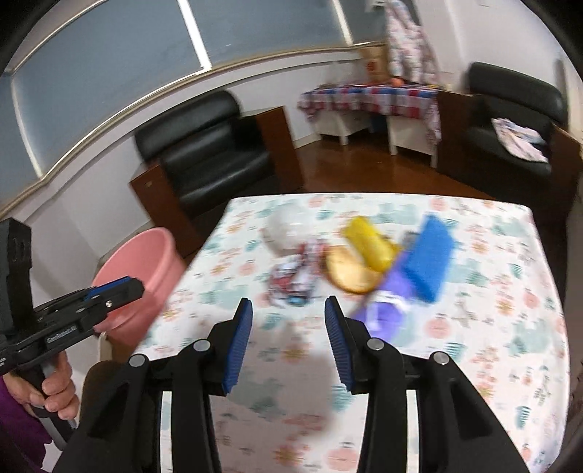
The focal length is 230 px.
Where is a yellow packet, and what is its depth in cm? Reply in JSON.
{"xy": [368, 246], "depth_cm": 23.0}
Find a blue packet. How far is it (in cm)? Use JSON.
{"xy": [430, 262], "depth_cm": 18.2}
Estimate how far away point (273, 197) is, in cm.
37.7
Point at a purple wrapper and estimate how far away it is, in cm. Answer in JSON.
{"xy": [383, 309], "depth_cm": 17.2}
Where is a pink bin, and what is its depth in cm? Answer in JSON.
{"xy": [140, 269], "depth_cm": 40.4}
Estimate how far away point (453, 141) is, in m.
0.912
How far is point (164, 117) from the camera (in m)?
1.190
